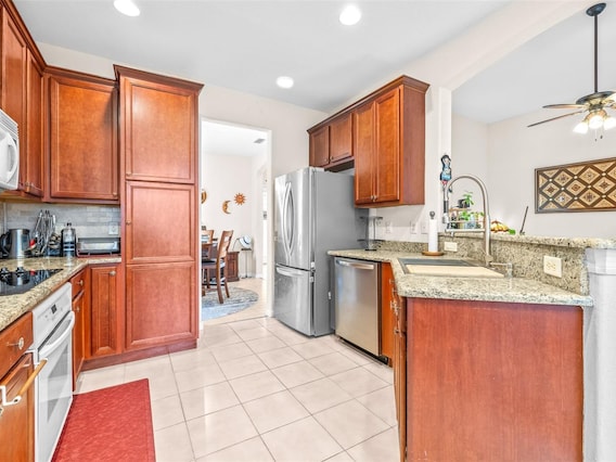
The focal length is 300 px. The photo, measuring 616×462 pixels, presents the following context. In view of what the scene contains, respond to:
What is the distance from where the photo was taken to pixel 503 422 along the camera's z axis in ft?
3.44

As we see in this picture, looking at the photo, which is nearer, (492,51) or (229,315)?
(492,51)

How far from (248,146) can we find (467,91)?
4020mm

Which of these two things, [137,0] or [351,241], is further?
[351,241]

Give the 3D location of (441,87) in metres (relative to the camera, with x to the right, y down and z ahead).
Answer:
(1.22, -1.31, 2.68)

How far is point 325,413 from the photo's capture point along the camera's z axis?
1.83 metres

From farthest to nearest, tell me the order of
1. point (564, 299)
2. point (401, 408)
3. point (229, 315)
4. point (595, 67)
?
point (229, 315)
point (595, 67)
point (401, 408)
point (564, 299)

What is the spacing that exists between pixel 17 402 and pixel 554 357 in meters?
1.79

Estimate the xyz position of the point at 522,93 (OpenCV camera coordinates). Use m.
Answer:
(2.72, -1.74, 3.71)

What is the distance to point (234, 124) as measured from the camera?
3525 millimetres

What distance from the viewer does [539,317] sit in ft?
3.39

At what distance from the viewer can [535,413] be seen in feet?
3.35

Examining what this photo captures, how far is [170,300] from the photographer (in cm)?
264

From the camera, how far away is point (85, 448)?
1540 mm

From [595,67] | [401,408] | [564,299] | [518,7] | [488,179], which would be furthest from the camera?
[488,179]

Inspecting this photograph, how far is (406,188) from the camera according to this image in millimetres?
2678

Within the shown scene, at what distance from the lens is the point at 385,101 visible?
279cm

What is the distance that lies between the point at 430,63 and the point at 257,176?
15.4 ft

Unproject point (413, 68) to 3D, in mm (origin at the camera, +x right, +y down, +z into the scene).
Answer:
(1063, -1628, 2949)

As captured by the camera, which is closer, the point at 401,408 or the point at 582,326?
the point at 582,326

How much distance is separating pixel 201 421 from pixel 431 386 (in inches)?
54.9

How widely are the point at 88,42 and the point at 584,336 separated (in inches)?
154

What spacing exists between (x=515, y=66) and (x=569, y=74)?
71 cm
